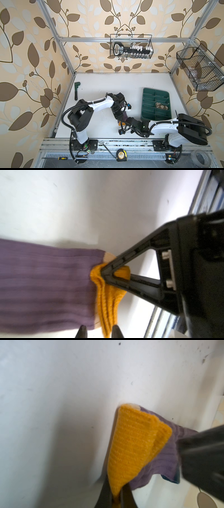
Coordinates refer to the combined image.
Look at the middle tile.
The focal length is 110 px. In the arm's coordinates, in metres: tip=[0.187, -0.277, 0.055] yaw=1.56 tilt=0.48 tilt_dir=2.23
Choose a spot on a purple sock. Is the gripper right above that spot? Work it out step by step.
Purple sock: at (19, 281)
Where the gripper would land: (85, 308)
Gap right in the picture ≈ -0.063 m
Gap up in the picture ≈ 0.038 m
Picture right, in the arm's axes = (cos(yaw), sin(yaw)) = (cos(1.56), sin(1.56)) = (0.011, 1.000)
Picture up, in the arm's axes = (-sin(yaw), cos(yaw)) = (-1.000, 0.011)
Move = gap right × picture right + gap up × picture up = -0.063 × (0.011, 1.000) + 0.038 × (-1.000, 0.011) = (-0.039, -0.063) m
New position = tip + move = (0.187, -0.277) + (-0.039, -0.063) = (0.148, -0.340) m
Distance to move = √((-0.039)² + (-0.063)²) = 0.074 m
Lined up (within 0.02 m)? 0.074 ≥ 0.02, so no
